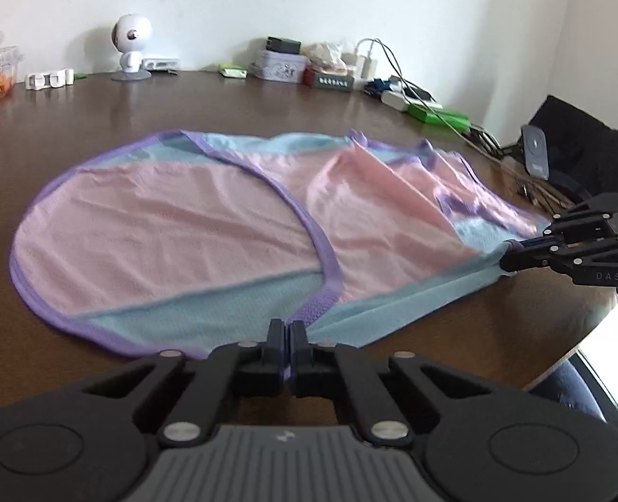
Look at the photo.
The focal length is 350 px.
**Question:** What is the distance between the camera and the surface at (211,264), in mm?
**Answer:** Estimated at 220 mm.

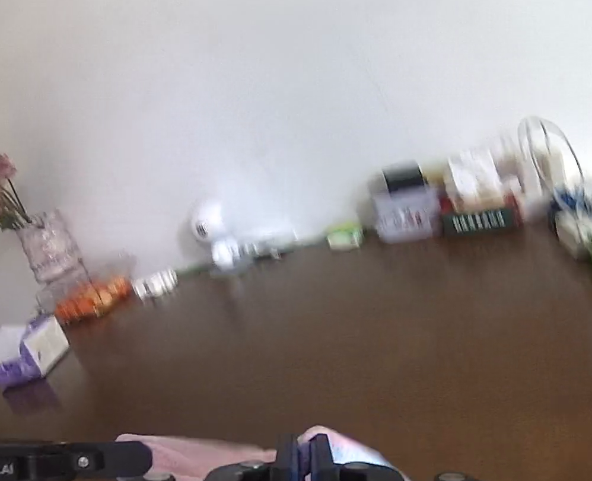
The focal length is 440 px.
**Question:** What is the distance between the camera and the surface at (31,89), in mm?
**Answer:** Estimated at 934 mm.

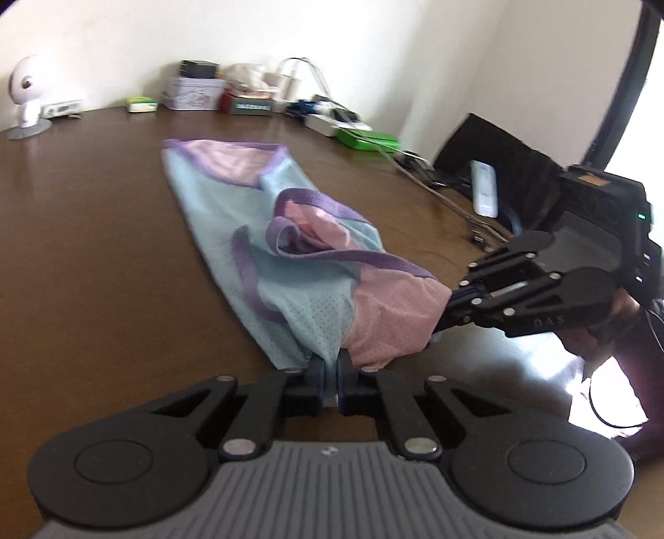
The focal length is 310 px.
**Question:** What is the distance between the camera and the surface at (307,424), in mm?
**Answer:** Estimated at 152 mm.

